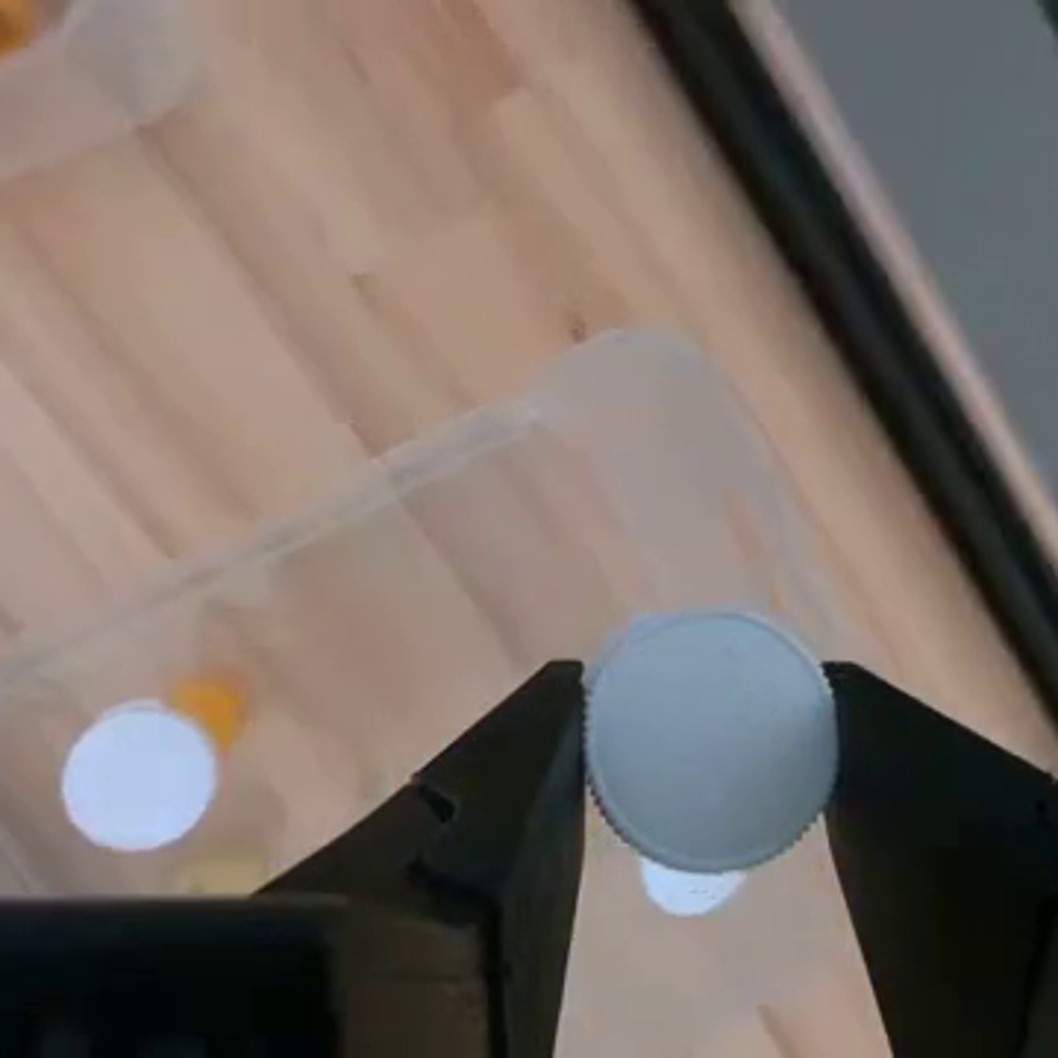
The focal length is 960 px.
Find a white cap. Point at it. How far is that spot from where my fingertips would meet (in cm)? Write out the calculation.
Where the fingertips would meet: at (720, 700), depth ≈ 10.9 cm
White cap: at (703, 733), depth ≈ 9.7 cm
Forward = object depth − fingertip depth = 9.7 − 10.9 = -1.2 cm
Right of the fingertips ≈ -0.3 cm
Down from the fingertips ≈ 0.1 cm
Straight-line distance = √(forward² + right² + down²) = √((-1.2)² + (-0.3)² + 0.1²) = 1.2 cm
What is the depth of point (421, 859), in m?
0.06
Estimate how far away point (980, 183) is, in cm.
110.8
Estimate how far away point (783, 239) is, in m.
0.28
